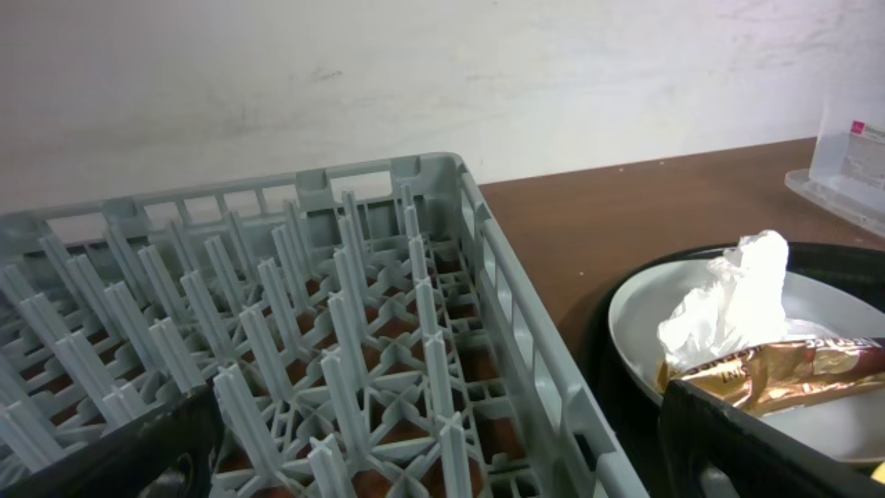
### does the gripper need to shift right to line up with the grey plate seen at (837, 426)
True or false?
True

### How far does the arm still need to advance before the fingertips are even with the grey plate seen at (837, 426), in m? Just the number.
0.118

